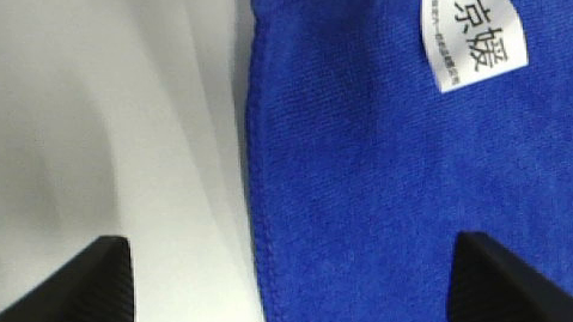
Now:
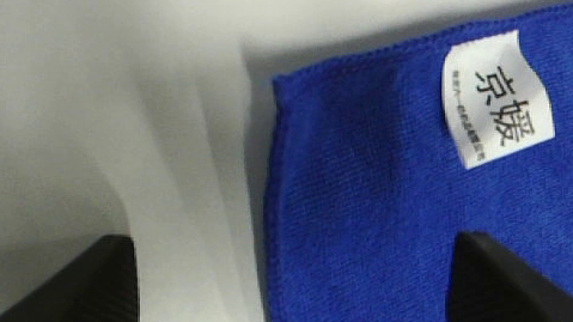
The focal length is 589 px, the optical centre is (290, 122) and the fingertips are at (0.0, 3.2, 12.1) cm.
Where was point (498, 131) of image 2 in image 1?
[472, 56]
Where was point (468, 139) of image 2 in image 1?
[443, 65]
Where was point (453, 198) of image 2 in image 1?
[431, 124]
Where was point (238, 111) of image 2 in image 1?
[223, 27]
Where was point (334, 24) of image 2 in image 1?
out of view
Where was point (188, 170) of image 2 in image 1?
[176, 78]
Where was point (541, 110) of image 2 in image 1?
[515, 38]
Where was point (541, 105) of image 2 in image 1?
[514, 33]
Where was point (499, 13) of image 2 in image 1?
out of view
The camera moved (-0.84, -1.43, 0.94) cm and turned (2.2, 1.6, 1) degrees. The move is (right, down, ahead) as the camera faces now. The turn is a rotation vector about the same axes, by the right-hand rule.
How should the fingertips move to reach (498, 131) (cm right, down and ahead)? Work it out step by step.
Same point in image 1: (472, 56)
Lens distortion: small
Corrected for the turn = (472, 56) rotated by (-2.2, -1.6, -1) degrees = (453, 76)
Disparity in y = 76 - 131 = -55 px
Pixels from centre = 76 - 122 = -46 px
Depth = (focal length × move down - pixels from centre × move ahead) / disparity = (589 × (-1.43) - (-46) × 0.94) / (-55) = (-842.27 - (-43.24)) / (-55) = -799.03 / (-55) = 14.5 cm
Right of the camera = (x - centre x) × depth / focal length = (498 - 290) × 14.5 / 589 = 5.1 cm
Down from the camera = (y - centre y) × depth / focal length = (131 - 122) × 14.5 / 589 = 0.2 cm
From the fingertips = (right, down, depth) - fingertips = (5.1, 0.2, 14.5) - (0.0, 3.2, 12.1) = (5.1, -3.0, 2.4) cm
Between the fingers? no
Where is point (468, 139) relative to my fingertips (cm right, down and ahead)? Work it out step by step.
Same point in image 1: (443, 65)
Lens distortion: small
Corrected for the turn = (443, 65) rotated by (-2.2, -1.6, -1) degrees = (424, 86)
Disparity in y = 86 - 139 = -53 px
Pixels from centre = 86 - 122 = -36 px
Depth = (focal length × move down - pixels from centre × move ahead) / disparity = (589 × (-1.43) - (-36) × 0.94) / (-53) = (-842.27 - (-33.84)) / (-53) = -808.43 / (-53) = 15.3 cm
Right of the camera = (x - centre x) × depth / focal length = (468 - 290) × 15.3 / 589 = 4.6 cm
Down from the camera = (y - centre y) × depth / focal length = (139 - 122) × 15.3 / 589 = 0.4 cm
From the fingertips = (right, down, depth) - fingertips = (4.6, 0.4, 15.3) - (0.0, 3.2, 12.1) = (4.6, -2.8, 3.2) cm
Between the fingers? no
